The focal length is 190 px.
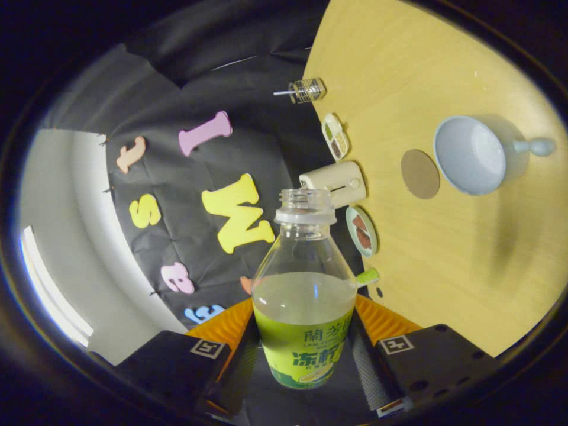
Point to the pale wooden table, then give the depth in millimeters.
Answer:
(452, 266), 263 millimeters

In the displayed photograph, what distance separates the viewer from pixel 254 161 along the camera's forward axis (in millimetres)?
815

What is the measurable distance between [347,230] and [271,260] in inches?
30.81

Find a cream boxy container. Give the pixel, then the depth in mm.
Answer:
(337,182), 504 mm

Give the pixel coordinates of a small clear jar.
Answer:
(307,90)

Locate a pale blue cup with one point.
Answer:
(476, 155)

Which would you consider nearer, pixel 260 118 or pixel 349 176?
pixel 349 176

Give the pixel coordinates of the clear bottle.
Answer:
(303, 296)

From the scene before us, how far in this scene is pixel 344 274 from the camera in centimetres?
9.4

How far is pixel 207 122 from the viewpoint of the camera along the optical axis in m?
0.783

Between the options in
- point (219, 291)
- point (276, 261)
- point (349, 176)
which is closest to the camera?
point (276, 261)

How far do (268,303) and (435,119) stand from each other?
360 millimetres

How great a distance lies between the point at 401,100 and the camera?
0.250 metres

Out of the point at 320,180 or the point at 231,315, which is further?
the point at 320,180

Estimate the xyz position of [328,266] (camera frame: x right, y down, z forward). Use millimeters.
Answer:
(22, 32, 92)

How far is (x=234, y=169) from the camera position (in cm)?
83.4

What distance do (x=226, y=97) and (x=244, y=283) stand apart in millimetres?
1108

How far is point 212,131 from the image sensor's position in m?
0.792

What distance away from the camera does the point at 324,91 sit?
49.9cm

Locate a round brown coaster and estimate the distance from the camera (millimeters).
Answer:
(420, 174), 312 millimeters

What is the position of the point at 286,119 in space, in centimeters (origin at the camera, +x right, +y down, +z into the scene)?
(0.1, -47.8, 75.3)

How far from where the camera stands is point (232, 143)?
0.802m

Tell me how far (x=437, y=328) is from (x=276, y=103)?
94.6 cm
